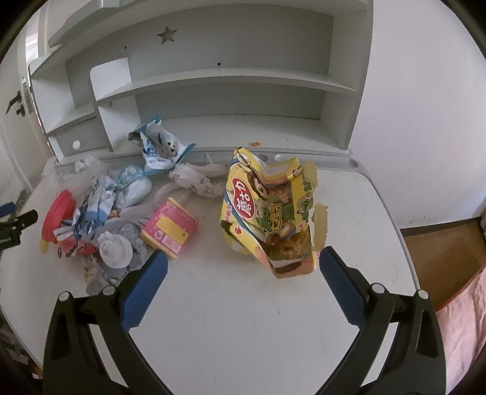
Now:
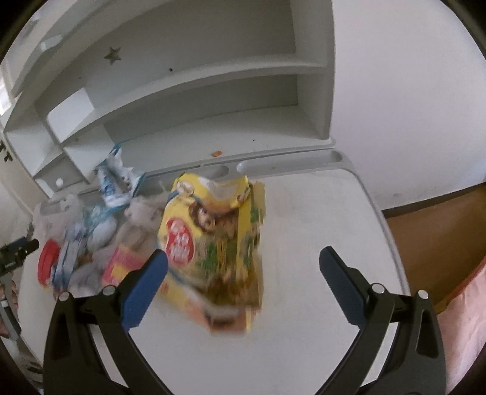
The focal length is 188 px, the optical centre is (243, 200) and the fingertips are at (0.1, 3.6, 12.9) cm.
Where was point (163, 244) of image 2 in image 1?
[231, 196]
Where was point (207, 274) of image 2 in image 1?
[264, 230]
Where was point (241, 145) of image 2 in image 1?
[276, 141]
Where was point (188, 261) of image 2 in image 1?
[251, 215]
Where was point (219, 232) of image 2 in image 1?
[272, 199]
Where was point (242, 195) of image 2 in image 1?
[296, 171]
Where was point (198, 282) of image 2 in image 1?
[259, 234]
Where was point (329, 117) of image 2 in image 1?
[350, 133]
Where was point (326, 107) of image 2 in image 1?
[350, 124]
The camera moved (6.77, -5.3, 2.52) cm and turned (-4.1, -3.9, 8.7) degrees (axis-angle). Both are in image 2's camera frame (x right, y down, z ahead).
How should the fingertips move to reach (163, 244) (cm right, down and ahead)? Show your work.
Match in image 1: (231, 196)
Lens distortion: too large to triangulate
Depth by eye ~ 14.6 cm
Right of the camera ~ -6.7 cm
Down from the camera ~ 3.8 cm
Offset = (right, down, depth) - fingertips = (-6.7, 3.8, 14.6) - (0.1, 3.6, 12.9) = (-6.8, 0.2, 1.7) cm
If I closed now, would that point be between the fingertips? no
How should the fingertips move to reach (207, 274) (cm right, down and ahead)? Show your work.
Match in image 1: (264, 230)
Lens distortion: small
Without the rotation = (264, 230) rotated by (4.1, 3.9, -8.7) degrees = (280, 212)
Parallax in x = 280 - 207 = 73 px
Pixels from centre = 280 - 243 = 37 px
Depth = (focal length * move right - pixels from centre * move ahead) / parallax = (188 * 6.77 - 37 * 2.52) / 73 = (1272.76 - 93.24) / 73 = 1179.52 / 73 = 16.2 cm
Right of the camera ~ -3.3 cm
Down from the camera ~ 6.9 cm
Offset = (right, down, depth) - fingertips = (-3.3, 6.9, 16.2) - (0.1, 3.6, 12.9) = (-3.4, 3.3, 3.3) cm
If I closed now, would that point be between the fingertips? no
